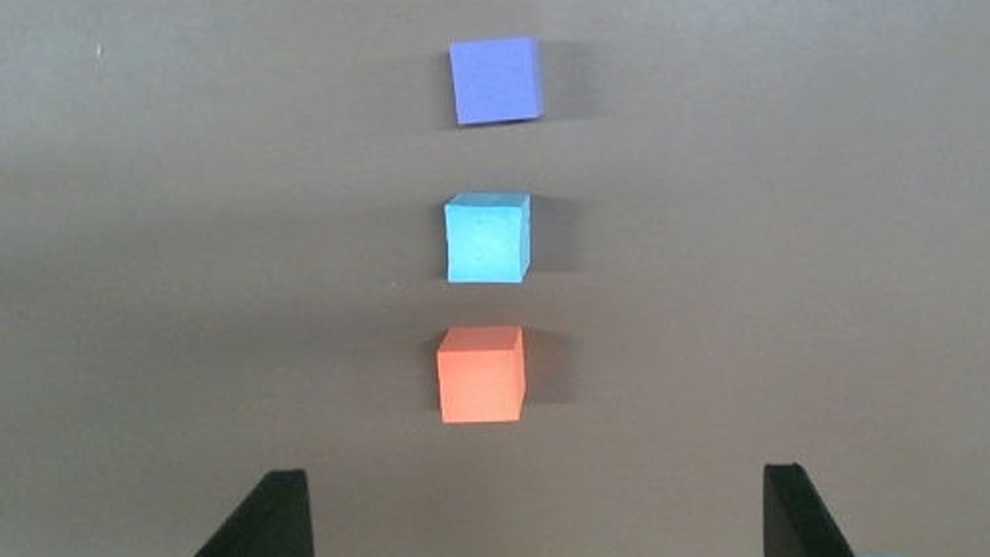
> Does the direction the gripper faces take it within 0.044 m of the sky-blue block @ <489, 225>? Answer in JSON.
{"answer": false}
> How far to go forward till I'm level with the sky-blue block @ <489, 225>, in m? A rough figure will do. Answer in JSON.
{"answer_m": 0.43}
